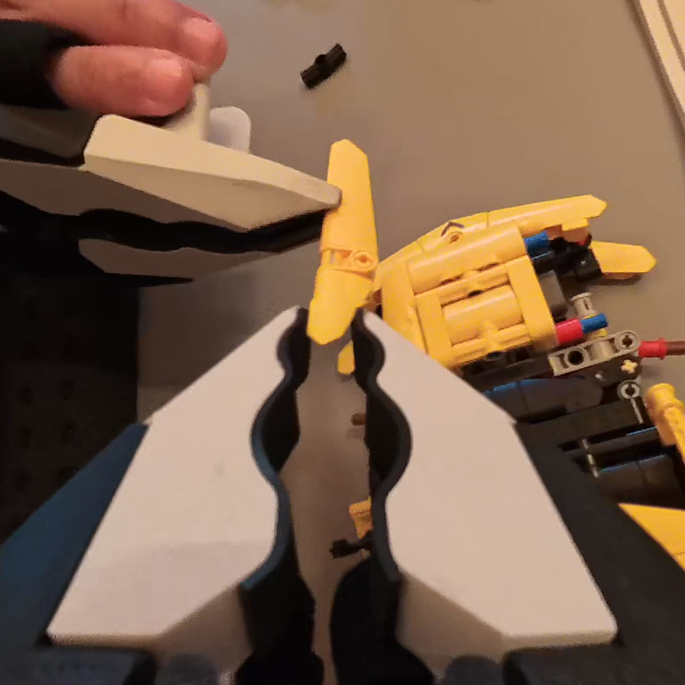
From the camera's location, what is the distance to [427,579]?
0.222 ft

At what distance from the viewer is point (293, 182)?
0.491 feet

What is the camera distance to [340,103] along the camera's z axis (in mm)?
282

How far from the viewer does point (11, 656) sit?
5.9 centimetres

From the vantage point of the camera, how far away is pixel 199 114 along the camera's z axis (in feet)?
0.525

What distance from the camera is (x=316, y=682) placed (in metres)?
0.210

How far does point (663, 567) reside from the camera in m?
0.070

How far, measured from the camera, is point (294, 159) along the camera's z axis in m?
0.284

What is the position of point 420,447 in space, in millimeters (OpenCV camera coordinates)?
(12, 17, 89)

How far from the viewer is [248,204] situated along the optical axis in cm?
15.2
